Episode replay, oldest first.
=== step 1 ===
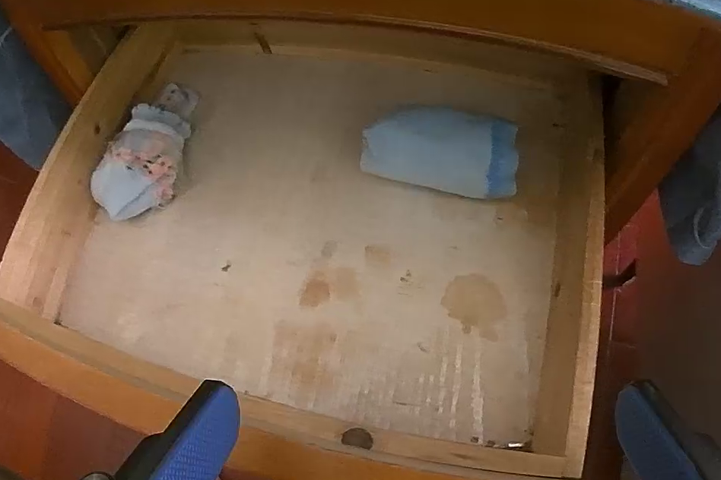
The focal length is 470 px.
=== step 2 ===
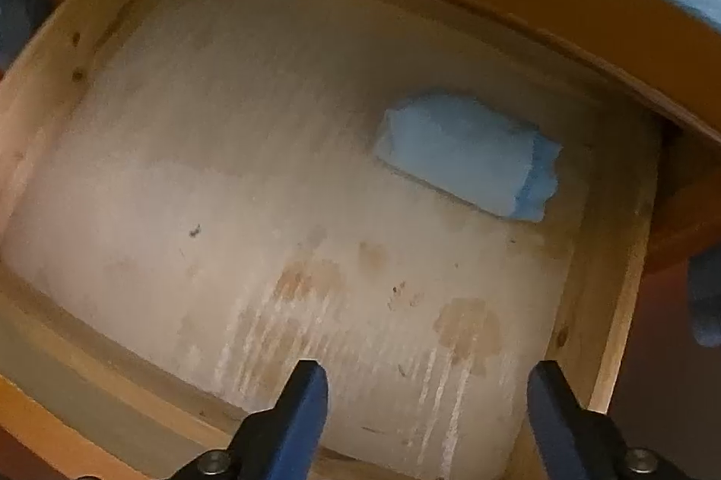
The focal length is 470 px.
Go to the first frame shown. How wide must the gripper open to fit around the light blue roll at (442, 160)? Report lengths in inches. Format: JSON {"answer_in": 2.1}
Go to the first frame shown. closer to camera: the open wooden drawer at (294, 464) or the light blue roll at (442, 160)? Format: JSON {"answer": "open wooden drawer"}
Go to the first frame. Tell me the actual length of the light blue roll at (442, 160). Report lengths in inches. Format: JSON {"answer_in": 3.7}
